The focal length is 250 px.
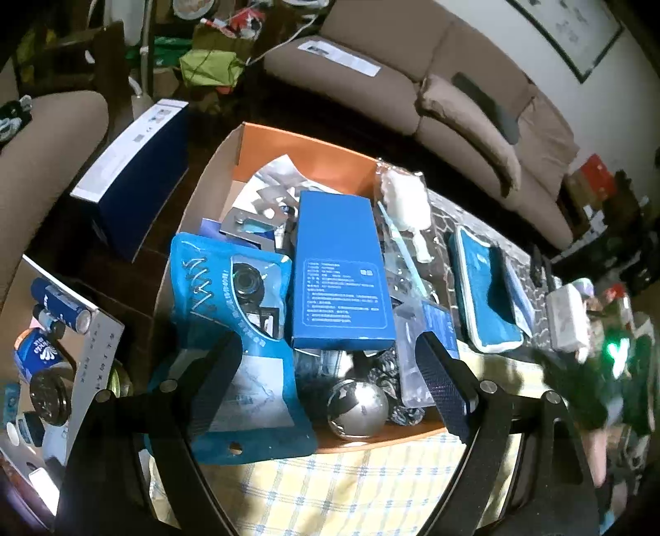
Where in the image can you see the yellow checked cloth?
(330, 486)

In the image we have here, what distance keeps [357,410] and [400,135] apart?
0.924 metres

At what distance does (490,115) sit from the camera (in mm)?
712

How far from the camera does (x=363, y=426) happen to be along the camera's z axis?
153 mm

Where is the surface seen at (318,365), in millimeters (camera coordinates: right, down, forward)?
(-8, 82, 200)

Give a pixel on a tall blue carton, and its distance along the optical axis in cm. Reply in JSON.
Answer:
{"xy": [340, 268], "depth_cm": 20.4}

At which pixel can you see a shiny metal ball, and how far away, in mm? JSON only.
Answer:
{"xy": [356, 405], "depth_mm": 158}

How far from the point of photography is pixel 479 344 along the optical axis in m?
0.319

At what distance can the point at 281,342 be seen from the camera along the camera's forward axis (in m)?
0.173

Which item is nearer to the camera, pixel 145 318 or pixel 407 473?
pixel 407 473

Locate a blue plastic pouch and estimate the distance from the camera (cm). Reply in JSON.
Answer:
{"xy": [206, 294], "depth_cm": 15.2}

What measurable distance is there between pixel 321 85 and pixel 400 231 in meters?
0.732

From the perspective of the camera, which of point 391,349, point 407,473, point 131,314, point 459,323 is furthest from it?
point 131,314

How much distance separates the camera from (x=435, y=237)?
0.266 m

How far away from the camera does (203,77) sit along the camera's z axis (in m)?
0.726

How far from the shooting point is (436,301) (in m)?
0.233

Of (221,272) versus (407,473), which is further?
(407,473)

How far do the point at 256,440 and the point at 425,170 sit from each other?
1.038 m

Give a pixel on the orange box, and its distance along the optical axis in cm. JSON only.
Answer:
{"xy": [305, 142], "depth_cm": 26.8}

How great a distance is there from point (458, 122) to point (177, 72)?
4.126 ft

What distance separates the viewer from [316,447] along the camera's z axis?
12.5cm

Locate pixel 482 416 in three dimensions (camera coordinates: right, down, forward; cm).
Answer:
(4.6, 4.5, 5.7)
